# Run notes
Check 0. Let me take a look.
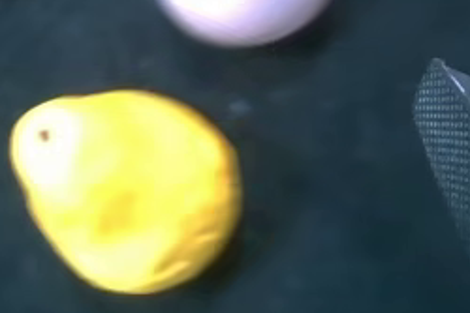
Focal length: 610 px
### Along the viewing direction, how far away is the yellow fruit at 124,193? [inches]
Approximately 6.9 inches.

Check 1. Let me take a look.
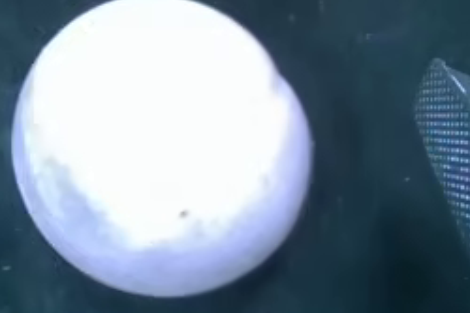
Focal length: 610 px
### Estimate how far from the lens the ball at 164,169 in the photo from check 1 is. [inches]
Approximately 4.7 inches.

